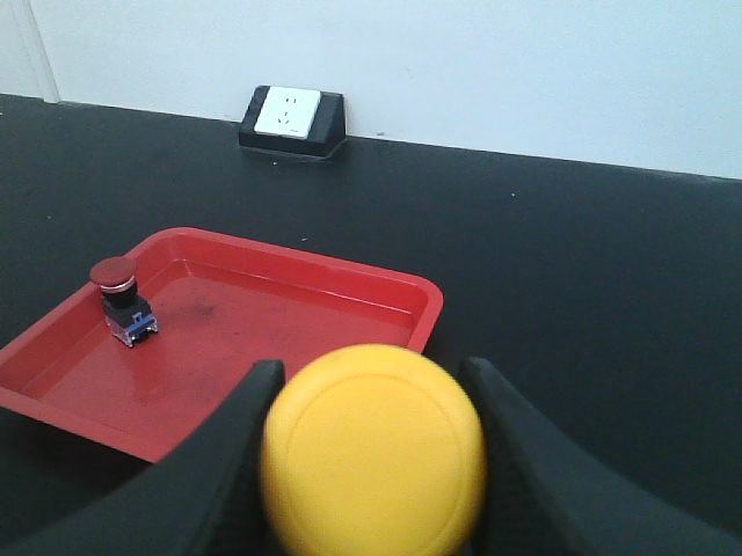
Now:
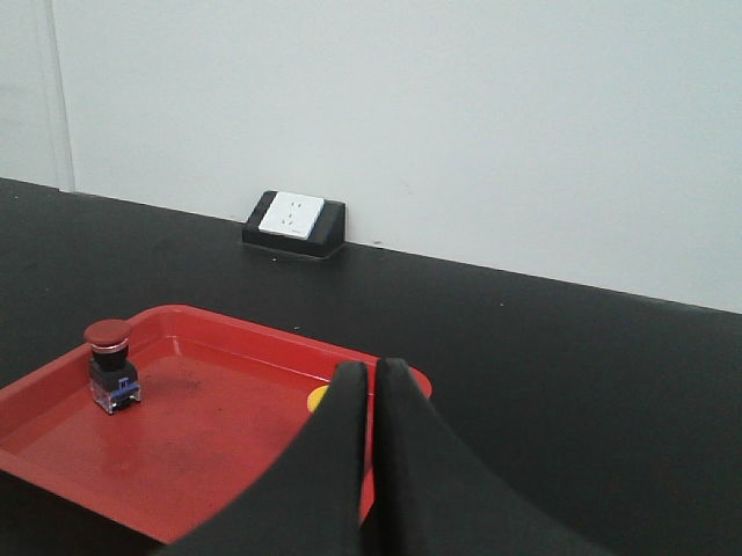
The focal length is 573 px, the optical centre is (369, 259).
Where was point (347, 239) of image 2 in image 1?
[348, 133]
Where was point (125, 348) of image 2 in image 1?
[134, 284]
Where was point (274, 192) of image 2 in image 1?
[266, 87]
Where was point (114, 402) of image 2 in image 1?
[132, 336]
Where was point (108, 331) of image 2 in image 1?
[114, 271]
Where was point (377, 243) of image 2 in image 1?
[380, 135]
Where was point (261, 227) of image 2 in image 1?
[257, 129]
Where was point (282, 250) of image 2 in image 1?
[281, 152]
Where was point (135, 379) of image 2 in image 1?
[148, 312]
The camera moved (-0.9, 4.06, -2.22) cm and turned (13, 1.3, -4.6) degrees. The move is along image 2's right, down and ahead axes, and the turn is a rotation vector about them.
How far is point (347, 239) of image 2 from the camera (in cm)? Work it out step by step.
Match in image 1: (348, 133)
Lens distortion: small
Without the rotation = (348, 133) rotated by (-13, -1.3, 4.6) degrees = (340, 263)
Shift in y = 263 − 239 = 24 px
Pixels from centre = 263 − 259 = 4 px
Depth = (focal length × move down − pixels from centre × move ahead) ÷ shift = (573 × 4.06 − 4 × (-2.22)) ÷ 24 = (2326.38 − (-8.88)) ÷ 24 = 2335.26 ÷ 24 = 97.3 cm
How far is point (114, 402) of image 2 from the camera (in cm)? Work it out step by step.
Match in image 1: (132, 336)
Lens distortion: small
Without the rotation = (132, 336) rotated by (-13, -1.3, 4.6) degrees = (92, 455)
Shift in y = 455 − 402 = 53 px
Pixels from centre = 455 − 259 = 196 px
Depth = (focal length × move down − pixels from centre × move ahead) ÷ shift = (573 × 4.06 − 196 × (-2.22)) ÷ 53 = (2326.38 − (-435.12)) ÷ 53 = 2761.5 ÷ 53 = 52.1 cm
